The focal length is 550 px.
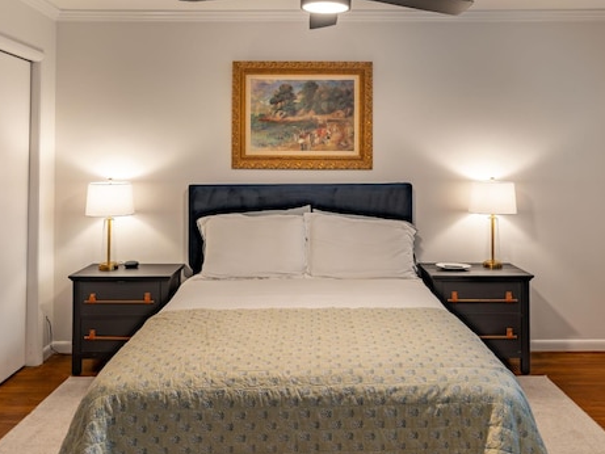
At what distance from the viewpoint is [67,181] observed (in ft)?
13.8

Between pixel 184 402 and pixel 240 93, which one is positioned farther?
pixel 240 93

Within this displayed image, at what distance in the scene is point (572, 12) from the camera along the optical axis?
4151 millimetres

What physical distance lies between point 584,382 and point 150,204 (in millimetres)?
3325

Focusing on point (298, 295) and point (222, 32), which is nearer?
point (298, 295)

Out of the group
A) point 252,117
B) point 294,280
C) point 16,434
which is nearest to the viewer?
point 16,434

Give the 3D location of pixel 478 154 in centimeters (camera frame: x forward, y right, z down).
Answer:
(424, 136, -56)

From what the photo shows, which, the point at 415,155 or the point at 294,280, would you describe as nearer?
the point at 294,280

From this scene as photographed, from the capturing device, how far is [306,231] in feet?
12.7

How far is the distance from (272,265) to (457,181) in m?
1.63

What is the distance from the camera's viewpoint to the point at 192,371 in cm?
205

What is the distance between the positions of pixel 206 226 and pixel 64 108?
4.87 ft

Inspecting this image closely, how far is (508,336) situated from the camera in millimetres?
3767

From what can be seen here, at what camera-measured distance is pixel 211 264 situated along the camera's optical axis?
3725 mm

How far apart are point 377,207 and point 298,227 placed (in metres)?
0.70

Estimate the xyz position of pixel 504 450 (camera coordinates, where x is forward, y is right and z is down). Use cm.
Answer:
(192, 70, 77)

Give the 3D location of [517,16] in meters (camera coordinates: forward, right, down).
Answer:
(4.16, 1.64, -1.61)

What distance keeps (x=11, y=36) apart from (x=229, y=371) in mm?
2860

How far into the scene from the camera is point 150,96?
420 cm

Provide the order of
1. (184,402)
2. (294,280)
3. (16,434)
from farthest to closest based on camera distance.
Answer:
(294,280)
(16,434)
(184,402)

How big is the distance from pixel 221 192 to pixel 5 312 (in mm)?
1670

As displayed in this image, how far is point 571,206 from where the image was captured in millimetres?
4255

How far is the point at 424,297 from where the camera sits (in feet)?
10.5
